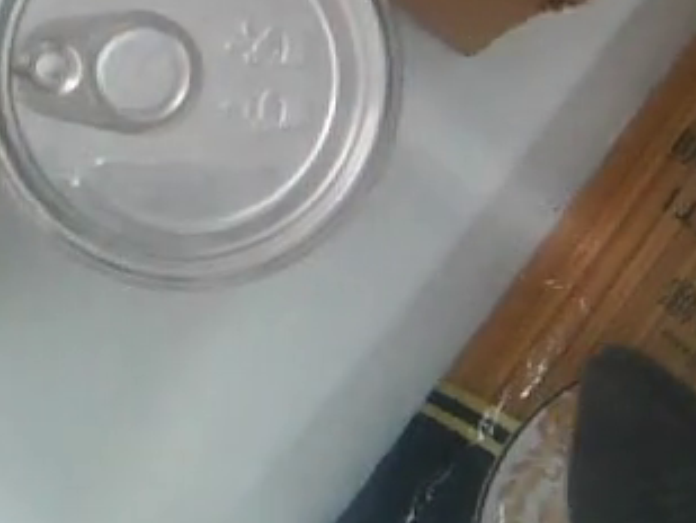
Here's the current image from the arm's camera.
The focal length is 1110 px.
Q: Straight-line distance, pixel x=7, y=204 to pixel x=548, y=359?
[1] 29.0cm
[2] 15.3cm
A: 2
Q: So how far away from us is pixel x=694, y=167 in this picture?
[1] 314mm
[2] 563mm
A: 1
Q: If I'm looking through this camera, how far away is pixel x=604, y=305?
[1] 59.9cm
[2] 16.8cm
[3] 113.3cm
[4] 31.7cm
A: 4
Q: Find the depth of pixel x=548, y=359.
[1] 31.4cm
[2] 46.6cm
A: 1
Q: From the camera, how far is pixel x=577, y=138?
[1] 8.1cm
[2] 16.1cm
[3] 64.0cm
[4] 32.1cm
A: 4
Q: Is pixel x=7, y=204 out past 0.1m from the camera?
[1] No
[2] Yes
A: 2
